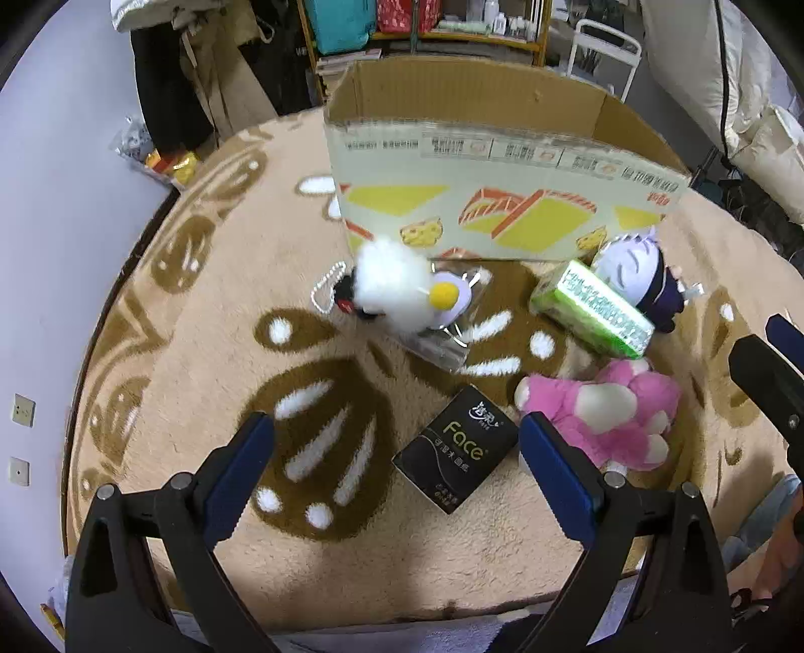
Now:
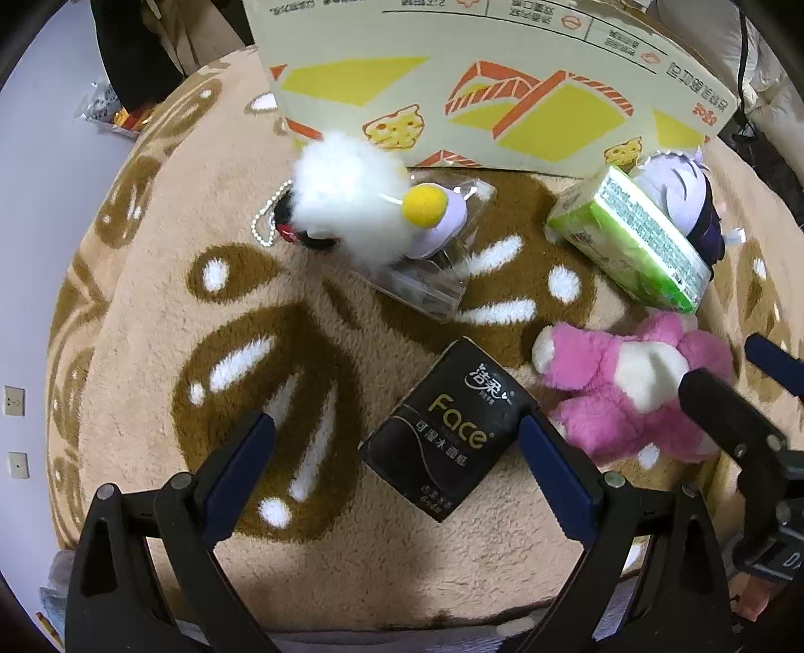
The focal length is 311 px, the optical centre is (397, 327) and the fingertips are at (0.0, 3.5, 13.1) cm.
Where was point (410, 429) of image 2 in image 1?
[430, 444]
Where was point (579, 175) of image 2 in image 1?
[558, 259]
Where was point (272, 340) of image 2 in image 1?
[330, 383]
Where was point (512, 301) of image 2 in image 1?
[503, 359]
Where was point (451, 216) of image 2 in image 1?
[461, 301]
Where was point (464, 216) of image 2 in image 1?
[469, 298]
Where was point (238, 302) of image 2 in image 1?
[300, 353]
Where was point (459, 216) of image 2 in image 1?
[465, 299]
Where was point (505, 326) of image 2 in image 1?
[497, 376]
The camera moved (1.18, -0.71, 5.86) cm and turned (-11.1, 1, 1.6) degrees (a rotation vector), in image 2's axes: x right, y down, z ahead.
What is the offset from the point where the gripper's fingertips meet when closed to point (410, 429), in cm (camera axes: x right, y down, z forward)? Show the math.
Same point in image 1: (430, 444)
Lens distortion: too large to triangulate
Estimated depth ≈ 11.4 cm
Right of the camera ≈ 0.5 cm
Down from the camera ≈ 3.9 cm
From the fingertips = (right, down, depth) - fingertips = (0.5, 3.9, 11.4) - (0.0, 3.5, 13.1) = (0.5, 0.4, -1.7) cm
Between the fingers? yes
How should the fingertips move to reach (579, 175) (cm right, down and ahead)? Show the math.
Same point in image 1: (558, 259)
Lens distortion: too large to triangulate
Estimated depth ≈ 14.5 cm
Right of the camera ≈ 10.8 cm
Down from the camera ≈ -9.1 cm
From the fingertips = (right, down, depth) - fingertips = (10.8, -9.1, 14.5) - (0.0, 3.5, 13.1) = (10.8, -12.6, 1.4) cm
Between the fingers? no
